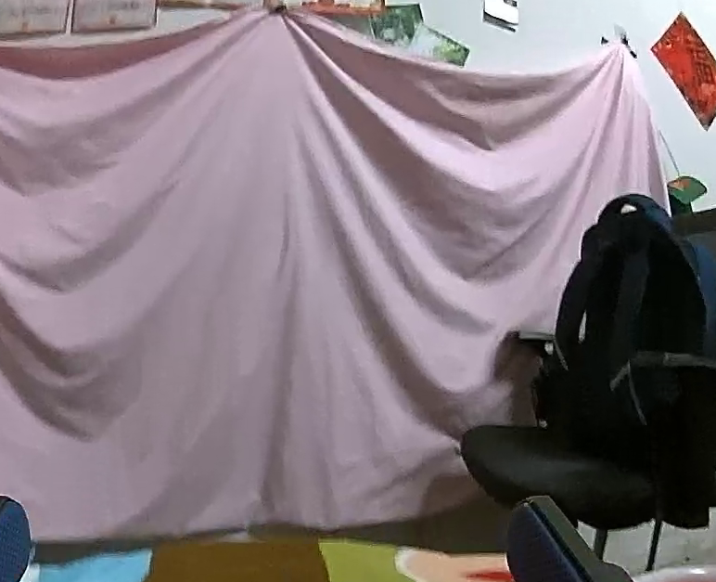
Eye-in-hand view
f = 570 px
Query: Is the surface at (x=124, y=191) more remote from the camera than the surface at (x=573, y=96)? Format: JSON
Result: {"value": false}
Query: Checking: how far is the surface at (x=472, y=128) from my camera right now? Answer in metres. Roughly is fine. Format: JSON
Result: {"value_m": 1.3}
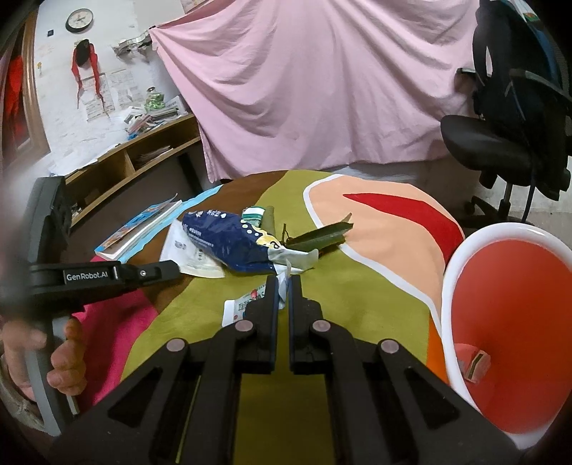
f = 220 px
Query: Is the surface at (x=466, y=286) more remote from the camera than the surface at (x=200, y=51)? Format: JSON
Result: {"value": false}
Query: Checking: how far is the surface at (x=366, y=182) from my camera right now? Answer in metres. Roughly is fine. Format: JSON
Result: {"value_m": 0.3}
